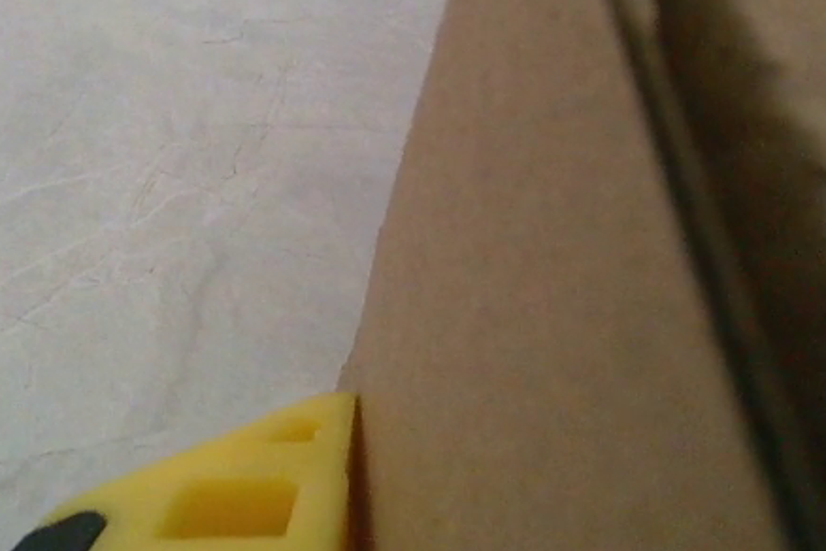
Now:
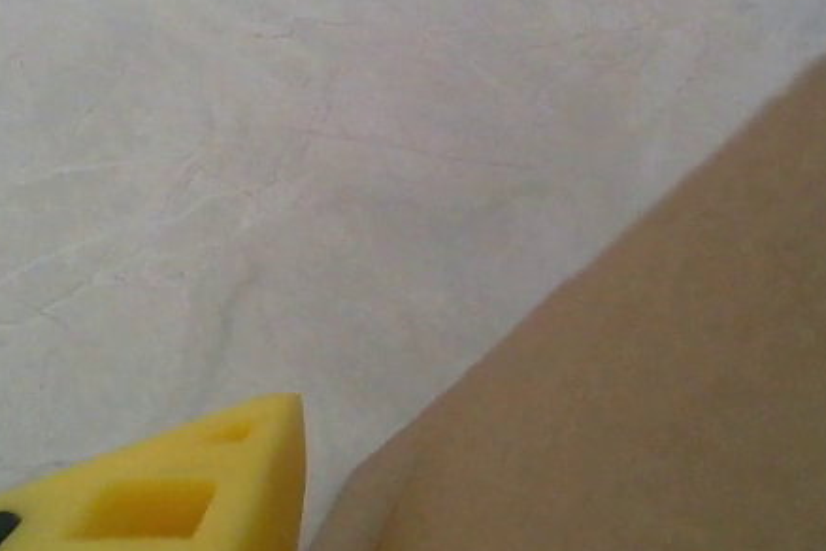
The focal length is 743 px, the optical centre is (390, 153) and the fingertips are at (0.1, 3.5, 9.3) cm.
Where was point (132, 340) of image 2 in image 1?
[110, 335]
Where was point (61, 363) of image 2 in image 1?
[44, 363]
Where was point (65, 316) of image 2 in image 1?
[44, 320]
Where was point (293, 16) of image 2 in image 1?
[242, 19]
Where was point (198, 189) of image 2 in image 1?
[162, 190]
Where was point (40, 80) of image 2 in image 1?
[5, 109]
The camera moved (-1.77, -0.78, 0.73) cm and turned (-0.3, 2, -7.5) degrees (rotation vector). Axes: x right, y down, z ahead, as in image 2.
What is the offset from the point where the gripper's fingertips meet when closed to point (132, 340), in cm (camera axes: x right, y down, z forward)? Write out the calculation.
Match in image 1: (110, 335)
Lens distortion: small
Without the rotation = (110, 335) rotated by (0.3, -2, 7.5) degrees = (59, 293)
Parallax in x = 59 - 132 = -73 px
Pixels from centre = 59 - 390 = -331 px
Depth = (focal length * move right - pixels from centre * move ahead) / parallax = (743 * (-1.77) - (-331) * 0.73) / (-73) = (-1315.11 - (-241.63)) / (-73) = -1073.48 / (-73) = 14.7 cm
Right of the camera = (x - centre x) * depth / focal length = (132 - 390) * 14.7 / 743 = -5.1 cm
Down from the camera = (y - centre y) * depth / focal length = (340 - 153) * 14.7 / 743 = 3.7 cm
Offset = (right, down, depth) - fingertips = (-5.1, 3.7, 14.7) - (0.1, 3.5, 9.3) = (-5.2, 0.2, 5.4) cm
If I closed now, would that point be between the fingertips? no
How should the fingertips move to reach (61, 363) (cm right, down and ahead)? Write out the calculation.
Match in image 1: (44, 363)
Lens distortion: small
Without the rotation = (44, 363) rotated by (0.3, -2, 7.5) degrees = (-12, 313)
Parallax in x = -12 - 61 = -73 px
Pixels from centre = -12 - 390 = -402 px
Depth = (focal length * move right - pixels from centre * move ahead) / parallax = (743 * (-1.77) - (-402) * 0.73) / (-73) = (-1315.11 - (-293.46)) / (-73) = -1021.65 / (-73) = 14.0 cm
Right of the camera = (x - centre x) * depth / focal length = (61 - 390) * 14.0 / 743 = -6.2 cm
Down from the camera = (y - centre y) * depth / focal length = (363 - 153) * 14.0 / 743 = 4.0 cm
Offset = (right, down, depth) - fingertips = (-6.2, 4.0, 14.0) - (0.1, 3.5, 9.3) = (-6.3, 0.5, 4.7) cm
If I closed now, would that point be between the fingertips? no
